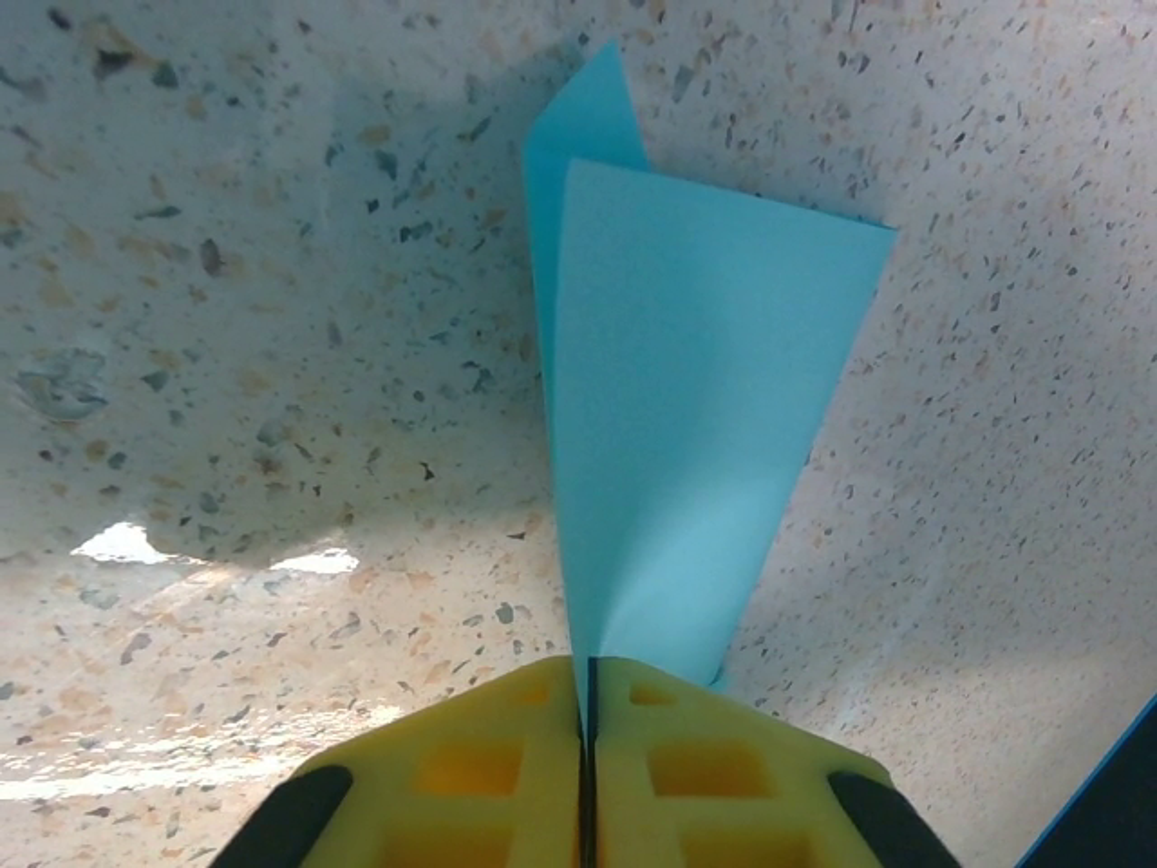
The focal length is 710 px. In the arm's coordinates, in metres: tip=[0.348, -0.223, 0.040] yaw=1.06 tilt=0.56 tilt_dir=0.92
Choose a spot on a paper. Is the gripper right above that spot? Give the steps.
Paper: at (700, 308)
Going straight down, the gripper lands at: (493, 564)
Gap right in the image ≈ 0.036 m
Gap up in the image ≈ 0.038 m
Image right, in the arm's axes = (cos(yaw), sin(yaw)) = (cos(1.06), sin(1.06)) = (0.489, 0.872)
Image up, in the arm's axes = (-sin(yaw), cos(yaw)) = (-0.872, 0.489)
Move = gap right · image right + gap up · image up = 0.036 · (0.489, 0.872) + 0.038 · (-0.872, 0.489) = (-0.016, 0.050) m
Goal = tip + move = (0.348, -0.223) + (-0.016, 0.050) = (0.332, -0.173) m
Distance to move = √((-0.016)² + 0.050²) = 0.052 m
Lined up (within 0.02 m)? 0.052 ≥ 0.02, so no
